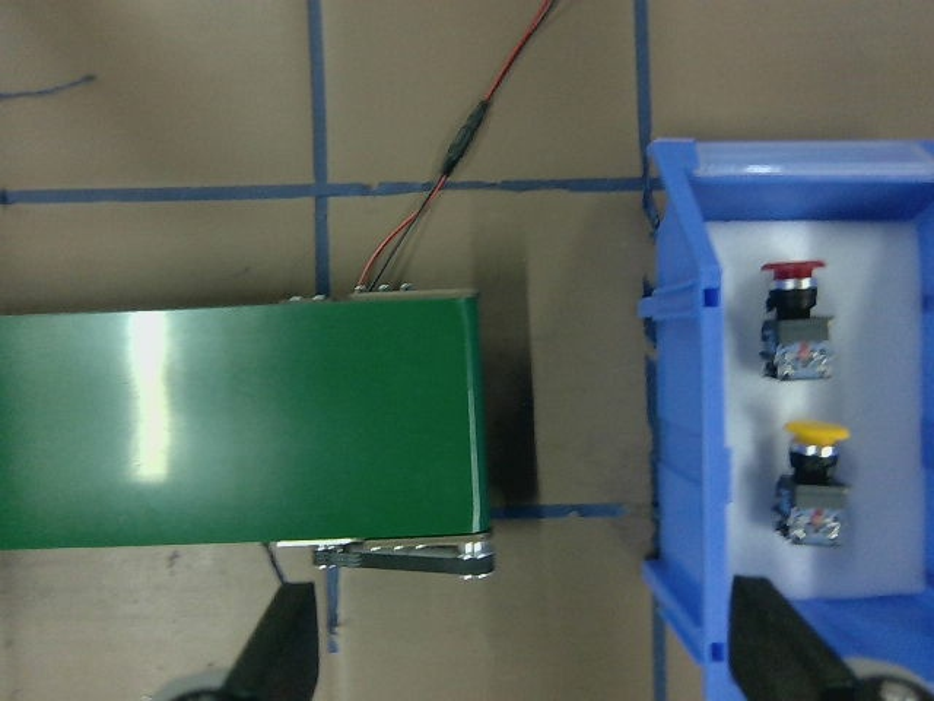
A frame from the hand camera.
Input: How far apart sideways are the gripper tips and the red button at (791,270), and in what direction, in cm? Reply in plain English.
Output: The left-right offset of the red button at (791,270) with respect to the end effector is 18.9 centimeters right.
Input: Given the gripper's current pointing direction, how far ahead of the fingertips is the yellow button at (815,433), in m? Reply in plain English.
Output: Measured along the approach axis, the fingertips are short of the yellow button at (815,433) by 0.269 meters.
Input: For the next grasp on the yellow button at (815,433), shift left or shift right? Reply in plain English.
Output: Relative to my fingers, the yellow button at (815,433) is on my right.
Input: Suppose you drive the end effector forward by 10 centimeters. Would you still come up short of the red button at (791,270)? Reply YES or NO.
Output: YES
